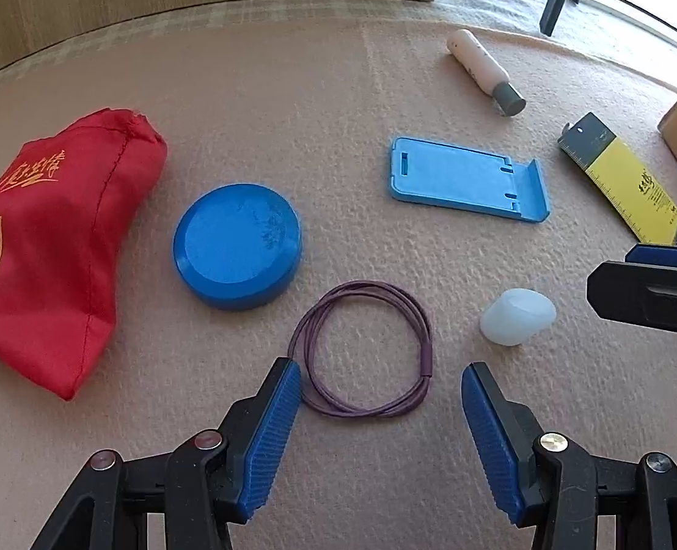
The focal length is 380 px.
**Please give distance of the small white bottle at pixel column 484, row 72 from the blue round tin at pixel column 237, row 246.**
approx. 17.6 centimeters

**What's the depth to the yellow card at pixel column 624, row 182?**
approx. 17.0 centimeters

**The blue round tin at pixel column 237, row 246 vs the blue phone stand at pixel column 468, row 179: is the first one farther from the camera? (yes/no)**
no

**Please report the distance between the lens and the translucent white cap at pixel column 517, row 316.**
approx. 11.7 centimeters

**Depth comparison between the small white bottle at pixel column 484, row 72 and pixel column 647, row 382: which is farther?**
the small white bottle at pixel column 484, row 72

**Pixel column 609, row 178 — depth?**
approx. 17.1 centimeters

